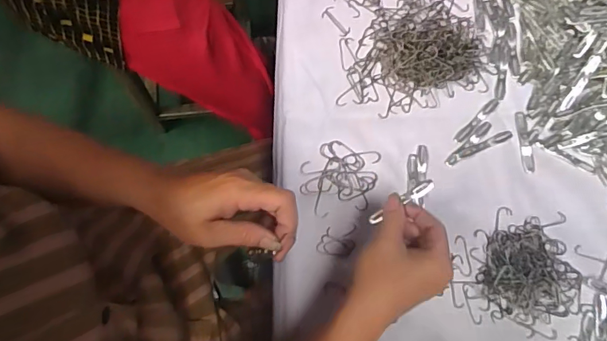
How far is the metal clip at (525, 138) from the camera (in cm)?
49.4
